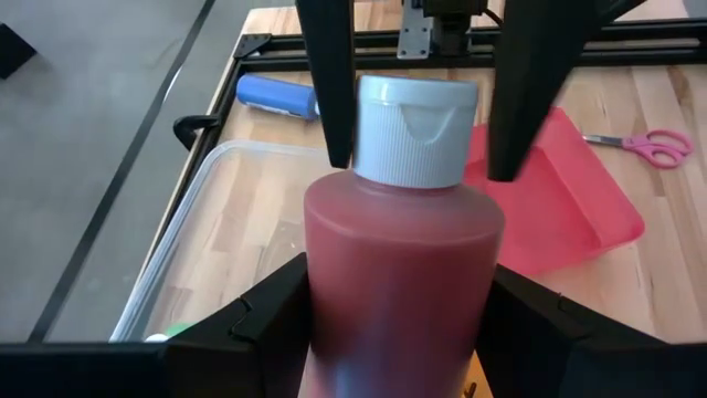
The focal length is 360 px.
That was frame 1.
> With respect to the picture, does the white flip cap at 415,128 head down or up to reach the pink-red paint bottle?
down
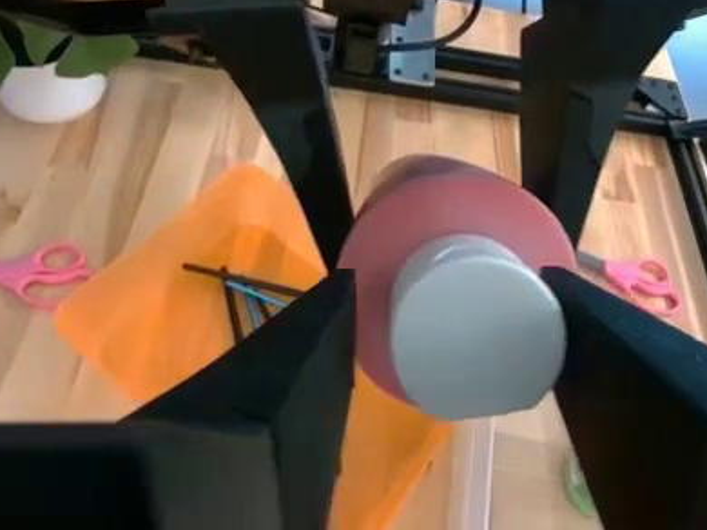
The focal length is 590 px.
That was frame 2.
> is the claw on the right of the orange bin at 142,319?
yes
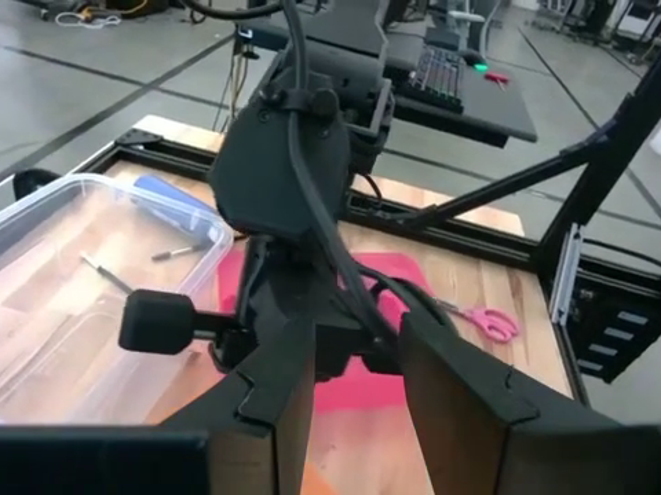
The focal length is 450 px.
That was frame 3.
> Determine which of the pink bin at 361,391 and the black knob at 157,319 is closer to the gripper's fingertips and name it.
the black knob
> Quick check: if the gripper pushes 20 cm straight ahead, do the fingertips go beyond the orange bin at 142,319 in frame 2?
no
